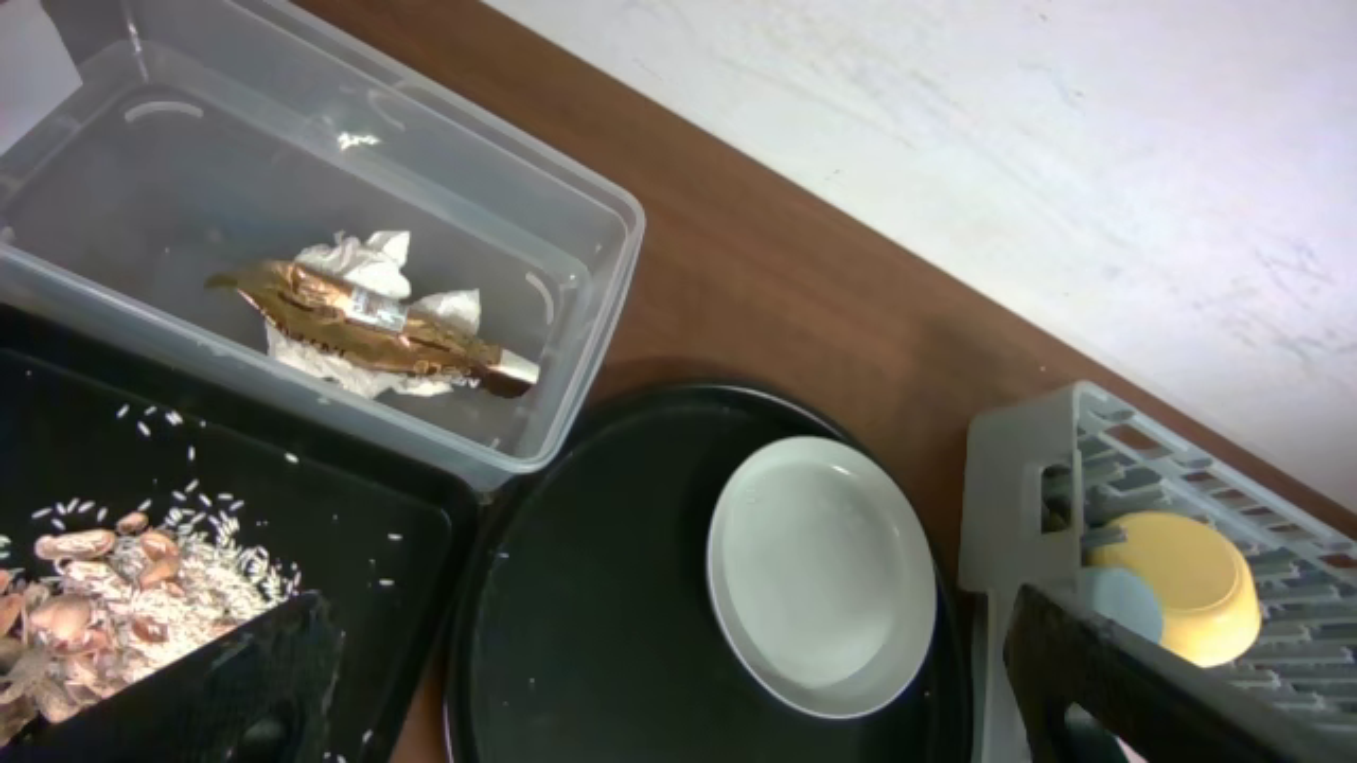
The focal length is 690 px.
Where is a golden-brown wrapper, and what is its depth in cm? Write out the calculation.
Pixel: (384, 335)
Endpoints: (359, 365), (384, 298)
Span in the image = sqrt((384 - 359)^2 + (365 - 298)^2) = 72 px
True span ≈ 3.9 cm
Distance = focal length * true span / span in the image = 690 * 3.9 / 72 = 37.4 cm
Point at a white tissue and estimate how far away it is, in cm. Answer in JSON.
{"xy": [365, 263], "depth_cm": 38.1}
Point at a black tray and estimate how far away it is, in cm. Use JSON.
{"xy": [596, 677], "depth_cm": 40.9}
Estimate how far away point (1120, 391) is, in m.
0.742
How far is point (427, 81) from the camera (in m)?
0.381
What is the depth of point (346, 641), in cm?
35.5
